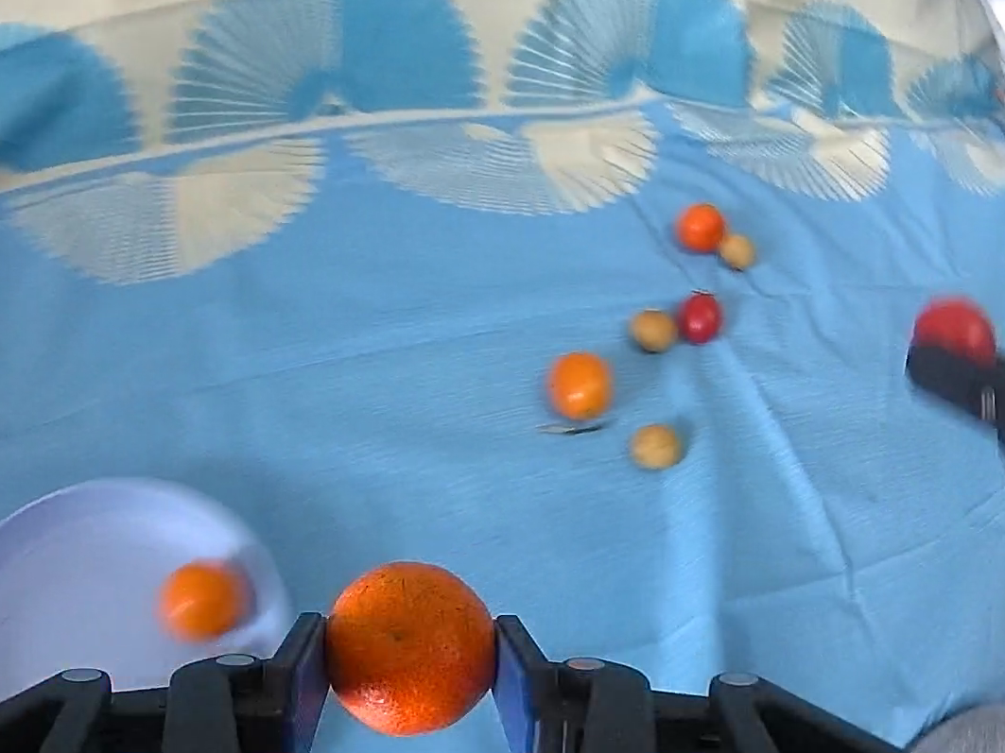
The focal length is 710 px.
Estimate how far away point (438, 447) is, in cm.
38.9
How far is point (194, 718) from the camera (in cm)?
8.3
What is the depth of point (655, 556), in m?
0.35
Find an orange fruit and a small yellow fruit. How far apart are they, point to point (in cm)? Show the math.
Orange fruit: at (409, 641), depth: about 12.6 cm
Small yellow fruit: at (656, 331), depth: about 42.1 cm
Offset across the image: about 19.2 cm
Depth offset = 42.1 - 12.6 = 29.5 cm
Distance = sqrt(offset across the image^2 + depth offset^2) = sqrt(19.2^2 + 29.5^2) = 35.2 cm
